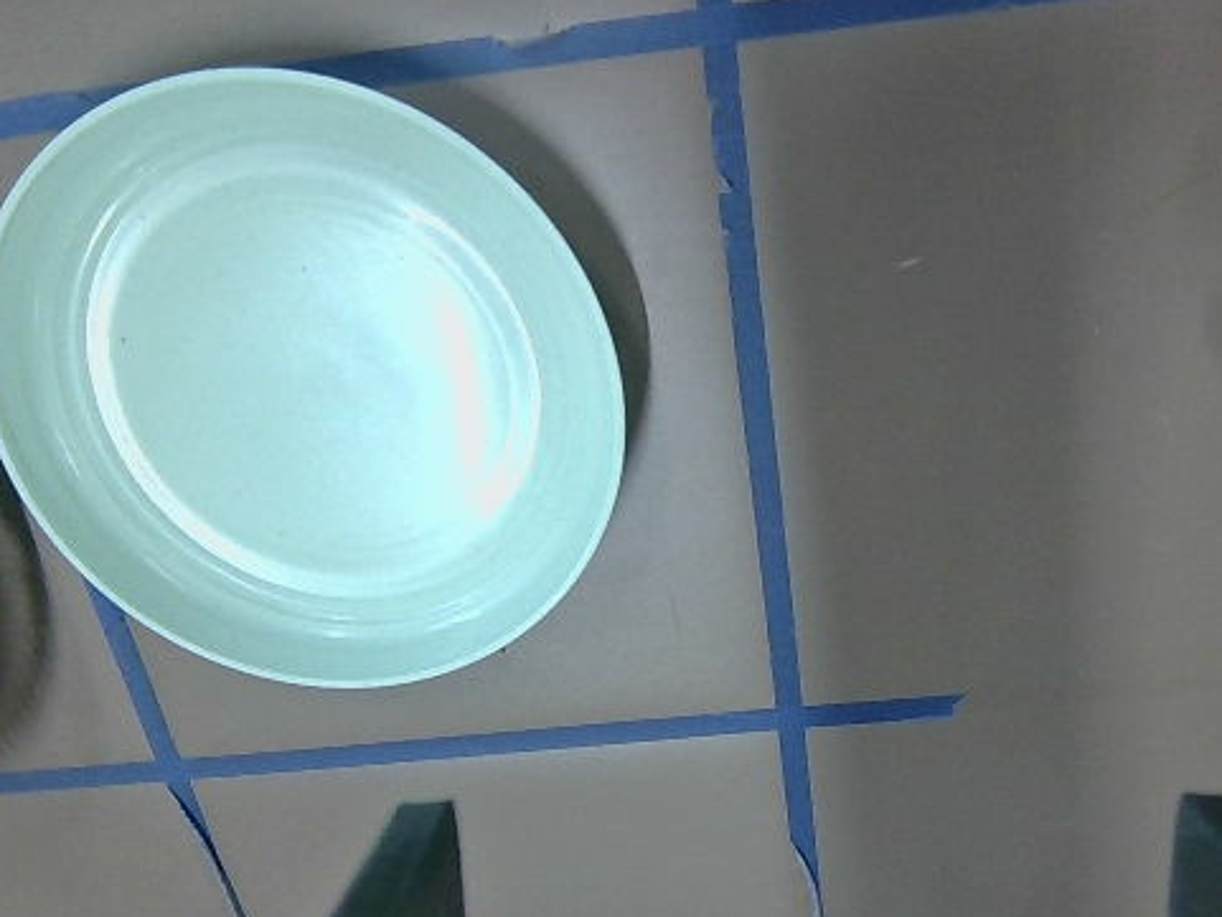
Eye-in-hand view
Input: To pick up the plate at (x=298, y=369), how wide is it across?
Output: ~19.5 centimeters
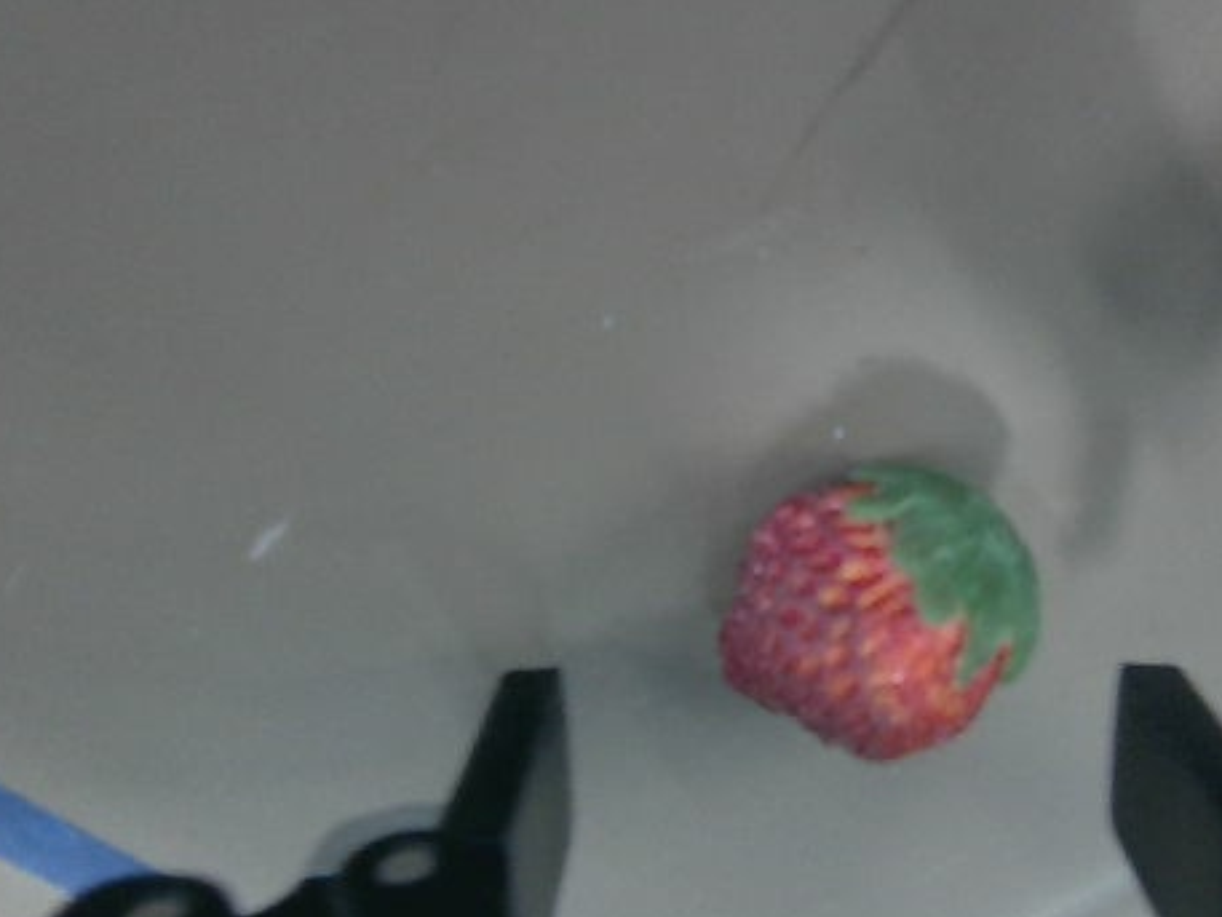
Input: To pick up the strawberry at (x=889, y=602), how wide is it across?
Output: ~3.2 centimeters
